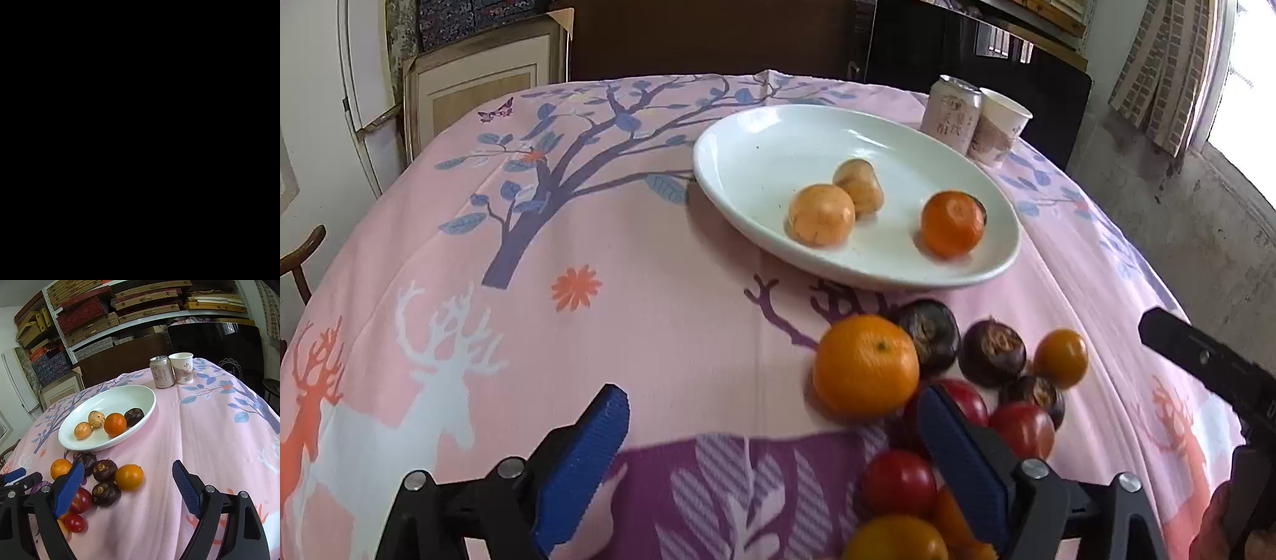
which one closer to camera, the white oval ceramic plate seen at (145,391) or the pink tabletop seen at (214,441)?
the pink tabletop

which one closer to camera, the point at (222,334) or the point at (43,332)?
the point at (222,334)

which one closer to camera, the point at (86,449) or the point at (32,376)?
the point at (86,449)

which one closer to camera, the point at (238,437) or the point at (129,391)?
the point at (238,437)

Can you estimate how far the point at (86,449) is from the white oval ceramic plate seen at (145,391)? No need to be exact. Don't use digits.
two hundred nine millimetres

